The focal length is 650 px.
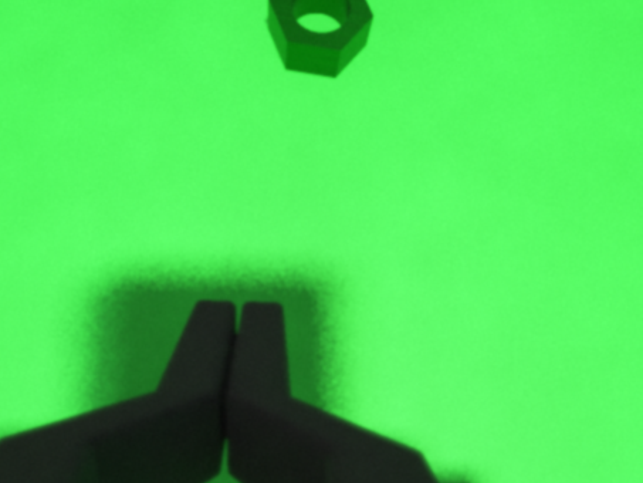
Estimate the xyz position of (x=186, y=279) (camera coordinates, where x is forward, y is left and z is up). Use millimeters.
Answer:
(167, 35, -10)

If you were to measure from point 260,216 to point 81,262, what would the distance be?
0.048 meters

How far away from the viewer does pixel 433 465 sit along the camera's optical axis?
0.518 ft

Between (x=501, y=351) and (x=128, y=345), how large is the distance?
0.095m

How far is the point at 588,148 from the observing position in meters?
0.190

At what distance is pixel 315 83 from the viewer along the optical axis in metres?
0.189

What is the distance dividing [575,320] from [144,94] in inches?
5.23

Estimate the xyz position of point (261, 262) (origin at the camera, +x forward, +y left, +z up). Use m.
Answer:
(0.171, 0.016, -0.005)

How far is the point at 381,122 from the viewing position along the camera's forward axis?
0.187 metres

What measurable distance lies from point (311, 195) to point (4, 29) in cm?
10.1

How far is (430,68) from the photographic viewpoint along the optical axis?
0.636 feet

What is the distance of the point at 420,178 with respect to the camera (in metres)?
0.182

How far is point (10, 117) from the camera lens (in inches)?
7.00

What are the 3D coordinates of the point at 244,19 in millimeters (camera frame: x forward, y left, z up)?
(194, 23, 66)

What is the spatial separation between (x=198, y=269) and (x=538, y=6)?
0.131 meters

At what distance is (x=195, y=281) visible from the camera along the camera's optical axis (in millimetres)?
167

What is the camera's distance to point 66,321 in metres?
0.161
